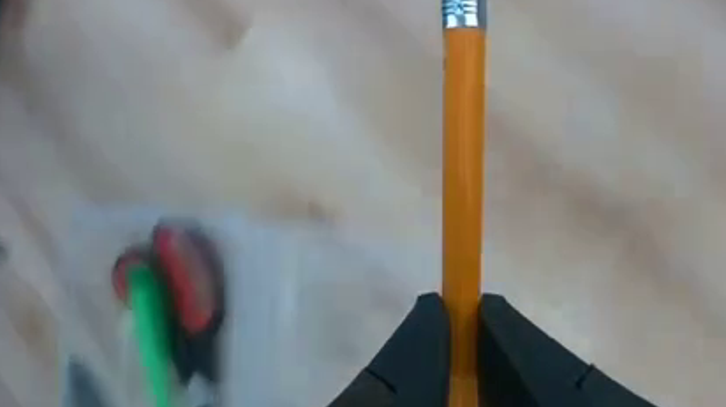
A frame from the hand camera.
Distance from camera to the spot at [270, 222]: does it exceed 200 mm? Format: JSON
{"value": true}
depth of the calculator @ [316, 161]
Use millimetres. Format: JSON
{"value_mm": null}
Give me the direct distance from the spot at [520, 157] to the spot at [326, 76]. Use millimetres. Format: JSON
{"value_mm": 112}
Find an orange pencil and give the pixel. Format: JSON
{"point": [462, 145]}
